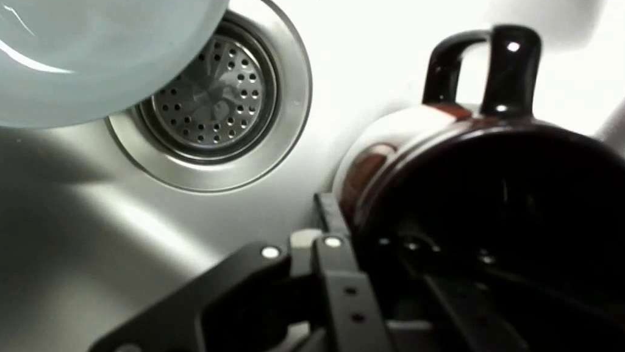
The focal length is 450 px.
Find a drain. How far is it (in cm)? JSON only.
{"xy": [207, 135], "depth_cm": 26.3}
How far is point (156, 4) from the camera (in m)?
0.257
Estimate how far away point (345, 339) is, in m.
0.083
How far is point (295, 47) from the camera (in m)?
0.257
